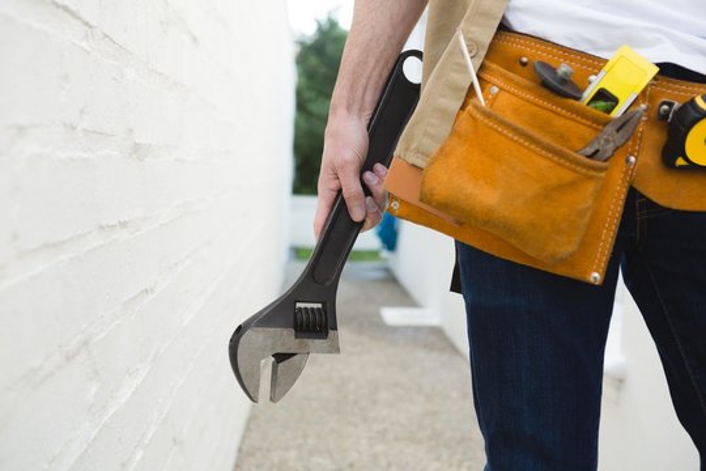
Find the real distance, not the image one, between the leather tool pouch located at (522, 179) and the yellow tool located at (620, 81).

Measured point to point, the leather tool pouch located at (522, 179) and the yellow tool located at (620, 81) are 13.5 centimetres apart.

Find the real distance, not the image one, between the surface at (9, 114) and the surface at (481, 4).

Measured point to point, the surface at (9, 114) and the surface at (481, 4) are 48.1 centimetres apart.

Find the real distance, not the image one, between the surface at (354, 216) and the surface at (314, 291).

Measured point to point, the surface at (354, 216) and the surface at (314, 291) are 10.3 centimetres apart.

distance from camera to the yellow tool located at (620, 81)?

The yellow tool located at (620, 81) has a depth from the camera of 102.2 centimetres.

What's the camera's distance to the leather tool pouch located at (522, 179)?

The depth of the leather tool pouch located at (522, 179) is 103.4 centimetres.

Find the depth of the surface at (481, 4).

The picture puts the surface at (481, 4) at a depth of 106.9 centimetres.

